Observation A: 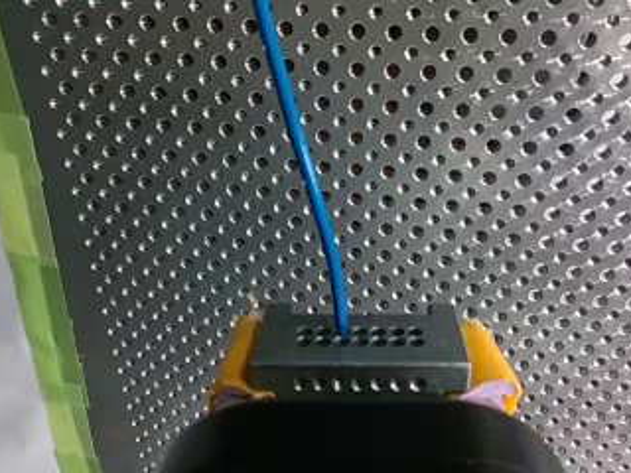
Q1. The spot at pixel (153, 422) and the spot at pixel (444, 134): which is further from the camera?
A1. the spot at pixel (153, 422)

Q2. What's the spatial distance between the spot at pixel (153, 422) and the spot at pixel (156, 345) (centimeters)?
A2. 9.0 centimetres

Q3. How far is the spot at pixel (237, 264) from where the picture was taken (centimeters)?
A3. 41.8 centimetres

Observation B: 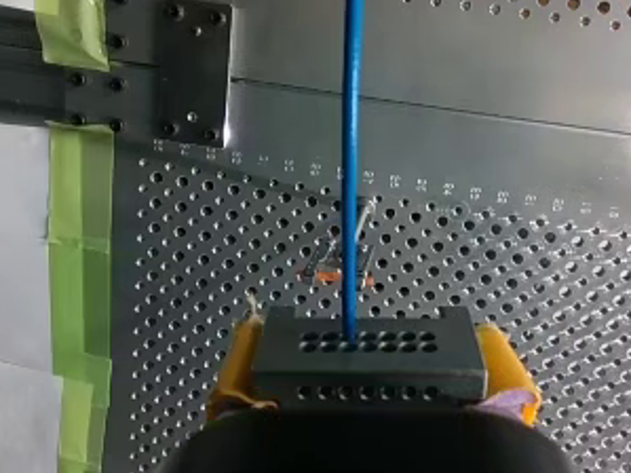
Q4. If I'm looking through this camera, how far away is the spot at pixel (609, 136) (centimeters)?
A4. 43.5 centimetres

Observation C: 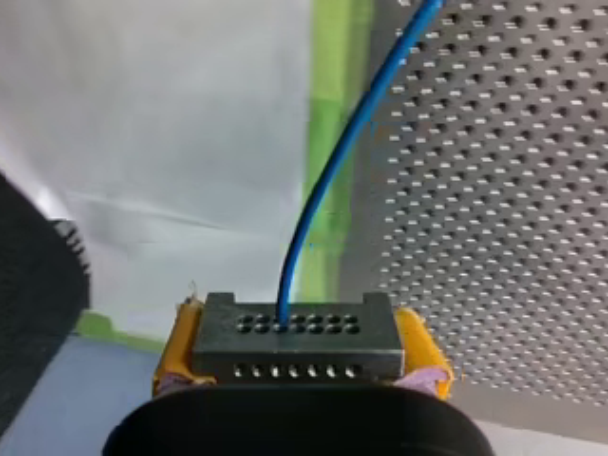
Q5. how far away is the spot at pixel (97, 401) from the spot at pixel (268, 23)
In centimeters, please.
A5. 63.3 centimetres

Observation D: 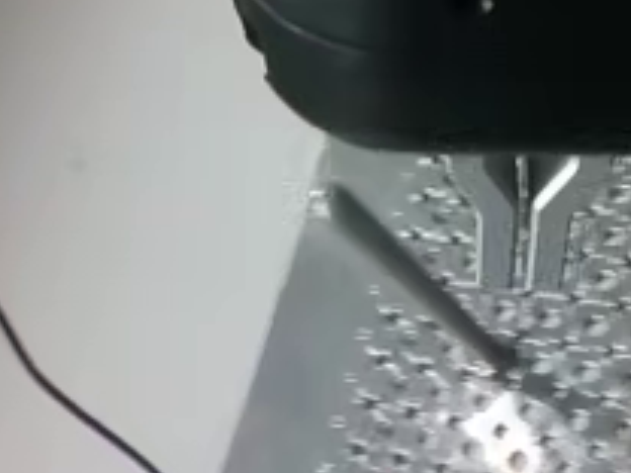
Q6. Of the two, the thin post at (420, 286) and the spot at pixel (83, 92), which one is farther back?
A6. the spot at pixel (83, 92)

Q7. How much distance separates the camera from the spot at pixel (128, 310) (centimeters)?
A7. 48.6 centimetres

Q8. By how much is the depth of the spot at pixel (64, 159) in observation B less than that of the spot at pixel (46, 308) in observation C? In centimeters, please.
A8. 11.4 centimetres

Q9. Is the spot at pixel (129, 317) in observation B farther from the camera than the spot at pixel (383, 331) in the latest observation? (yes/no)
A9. yes

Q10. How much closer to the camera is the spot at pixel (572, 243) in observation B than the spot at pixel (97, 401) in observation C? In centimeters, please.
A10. 36.2 centimetres

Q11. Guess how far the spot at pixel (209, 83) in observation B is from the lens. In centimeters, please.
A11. 46.7 centimetres

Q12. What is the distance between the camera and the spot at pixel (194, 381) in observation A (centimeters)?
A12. 48.5 centimetres

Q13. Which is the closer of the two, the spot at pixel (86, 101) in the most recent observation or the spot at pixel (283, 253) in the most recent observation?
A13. the spot at pixel (283, 253) in the most recent observation

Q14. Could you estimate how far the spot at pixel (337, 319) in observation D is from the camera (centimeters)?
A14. 42.2 centimetres

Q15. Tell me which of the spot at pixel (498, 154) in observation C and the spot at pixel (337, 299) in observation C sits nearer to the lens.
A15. the spot at pixel (498, 154) in observation C

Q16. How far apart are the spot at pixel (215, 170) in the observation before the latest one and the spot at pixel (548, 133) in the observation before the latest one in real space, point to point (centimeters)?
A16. 27.4 centimetres

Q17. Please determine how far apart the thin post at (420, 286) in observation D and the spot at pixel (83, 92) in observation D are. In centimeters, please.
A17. 33.4 centimetres

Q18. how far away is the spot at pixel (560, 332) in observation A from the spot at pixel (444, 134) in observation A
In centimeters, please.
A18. 16.1 centimetres

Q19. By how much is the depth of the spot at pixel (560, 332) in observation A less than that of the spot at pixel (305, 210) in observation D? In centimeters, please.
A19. 6.6 centimetres

